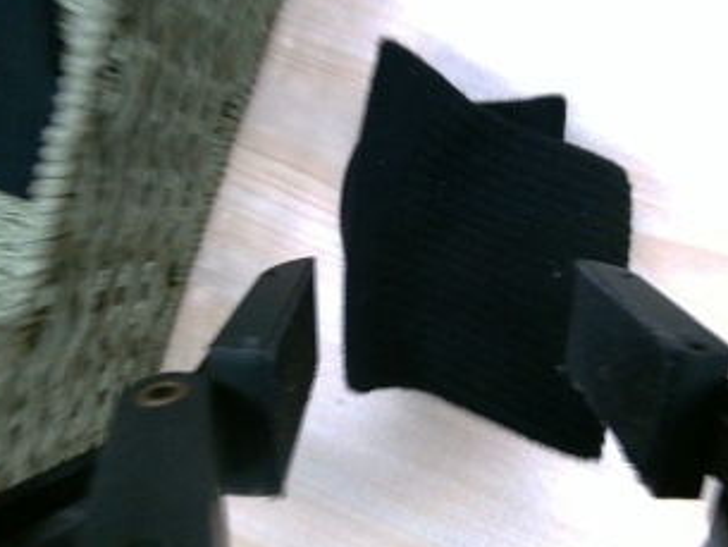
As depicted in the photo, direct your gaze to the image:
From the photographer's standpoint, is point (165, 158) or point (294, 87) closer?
point (165, 158)

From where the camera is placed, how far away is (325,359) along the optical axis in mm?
171

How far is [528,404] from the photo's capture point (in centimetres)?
12.7

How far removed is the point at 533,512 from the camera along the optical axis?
163 mm

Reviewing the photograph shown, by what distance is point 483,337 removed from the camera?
0.133 metres

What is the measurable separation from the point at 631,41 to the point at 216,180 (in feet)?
0.420

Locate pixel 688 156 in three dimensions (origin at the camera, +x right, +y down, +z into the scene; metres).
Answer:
(0.092, -0.033, 0.140)

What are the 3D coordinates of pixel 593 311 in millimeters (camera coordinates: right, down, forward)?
(39, 6, 85)

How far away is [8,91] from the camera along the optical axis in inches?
6.54

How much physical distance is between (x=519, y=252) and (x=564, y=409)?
0.131 feet

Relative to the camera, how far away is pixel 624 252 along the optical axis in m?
0.120

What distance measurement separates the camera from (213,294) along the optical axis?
175mm

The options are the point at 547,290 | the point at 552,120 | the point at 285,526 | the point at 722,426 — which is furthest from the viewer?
the point at 285,526

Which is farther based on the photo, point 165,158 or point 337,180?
point 337,180

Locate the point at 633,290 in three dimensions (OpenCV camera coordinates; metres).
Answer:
(0.044, 0.003, 0.081)

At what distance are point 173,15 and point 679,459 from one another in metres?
0.126

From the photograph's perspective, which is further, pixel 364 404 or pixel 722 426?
pixel 364 404

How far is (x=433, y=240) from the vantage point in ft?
0.443

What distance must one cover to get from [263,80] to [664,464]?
14.6 centimetres

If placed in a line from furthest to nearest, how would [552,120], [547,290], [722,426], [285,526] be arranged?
[285,526] → [552,120] → [547,290] → [722,426]

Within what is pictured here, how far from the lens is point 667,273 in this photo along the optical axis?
0.476 feet

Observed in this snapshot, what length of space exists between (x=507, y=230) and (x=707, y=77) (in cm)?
7.2

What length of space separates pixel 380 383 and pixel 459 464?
0.051 metres
